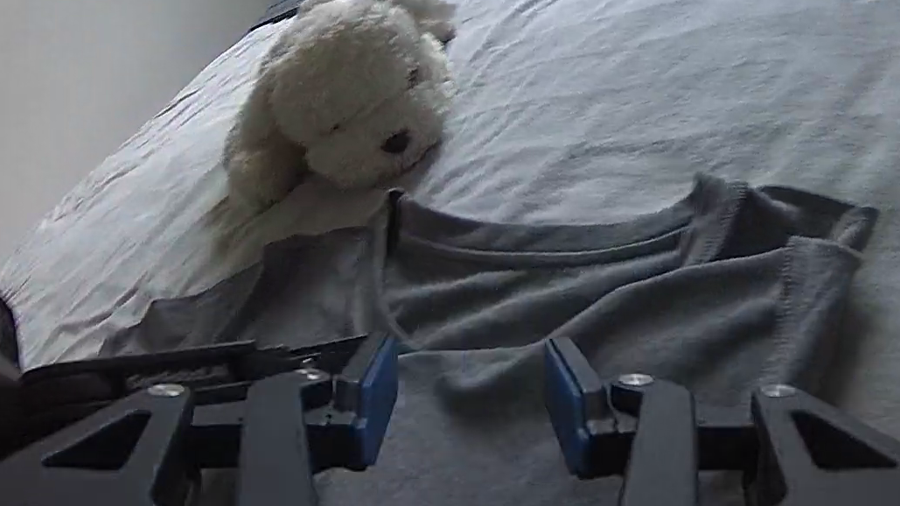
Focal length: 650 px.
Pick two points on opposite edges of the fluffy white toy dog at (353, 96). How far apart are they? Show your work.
Actual size ≈ 14.7 cm
Edge pixels: (248, 96), (451, 96)
Size in the image = 451 - 248 = 203 px
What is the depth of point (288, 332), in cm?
34.2
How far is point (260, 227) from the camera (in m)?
0.489
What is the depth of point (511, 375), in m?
0.231
